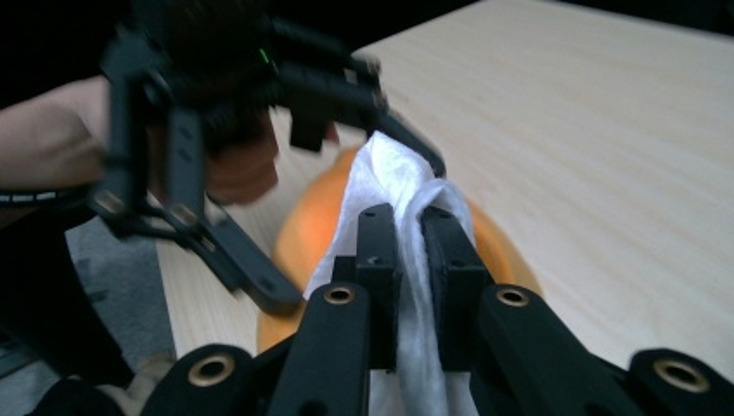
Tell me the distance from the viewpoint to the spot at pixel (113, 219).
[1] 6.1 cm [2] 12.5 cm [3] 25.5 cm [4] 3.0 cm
[2]
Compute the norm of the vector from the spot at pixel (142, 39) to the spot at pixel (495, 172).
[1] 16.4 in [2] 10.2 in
[2]
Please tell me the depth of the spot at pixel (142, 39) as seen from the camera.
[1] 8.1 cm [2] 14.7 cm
[2]
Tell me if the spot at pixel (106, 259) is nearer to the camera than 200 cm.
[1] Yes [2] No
[1]
